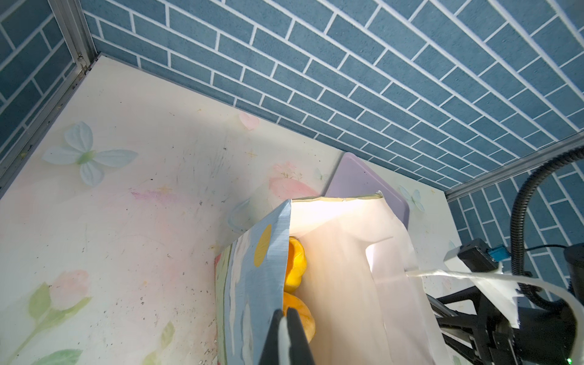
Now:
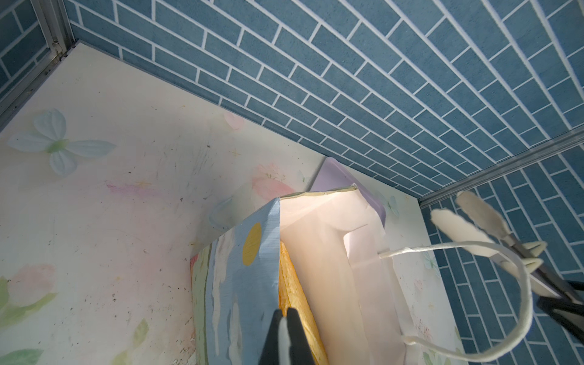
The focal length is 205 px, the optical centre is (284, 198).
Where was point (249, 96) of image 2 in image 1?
[263, 94]
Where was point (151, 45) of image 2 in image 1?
[167, 51]
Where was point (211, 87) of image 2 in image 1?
[225, 88]
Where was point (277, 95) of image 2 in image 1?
[292, 91]
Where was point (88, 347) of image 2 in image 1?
[121, 348]
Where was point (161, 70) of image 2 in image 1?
[177, 75]
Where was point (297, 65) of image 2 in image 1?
[311, 59]
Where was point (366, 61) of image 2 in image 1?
[386, 49]
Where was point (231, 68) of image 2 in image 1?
[244, 68]
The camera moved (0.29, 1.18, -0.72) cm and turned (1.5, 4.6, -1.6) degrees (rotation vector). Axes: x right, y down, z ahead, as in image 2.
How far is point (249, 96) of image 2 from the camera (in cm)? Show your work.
Same point in image 1: (263, 94)
Lens distortion: small, but non-square pixels can throw off triangulation
Estimated depth ≈ 50.6 cm
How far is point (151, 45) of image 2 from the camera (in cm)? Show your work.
Same point in image 1: (167, 51)
Lens distortion: small, but non-square pixels can throw off triangulation
Estimated depth ≈ 41.7 cm
